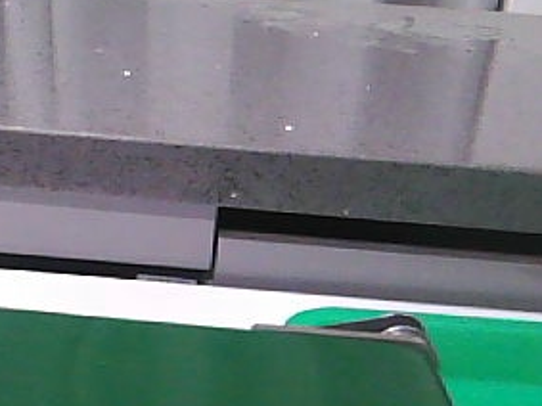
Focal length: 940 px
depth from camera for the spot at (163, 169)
57 cm

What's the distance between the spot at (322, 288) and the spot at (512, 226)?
12 cm

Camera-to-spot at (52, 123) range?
57 cm

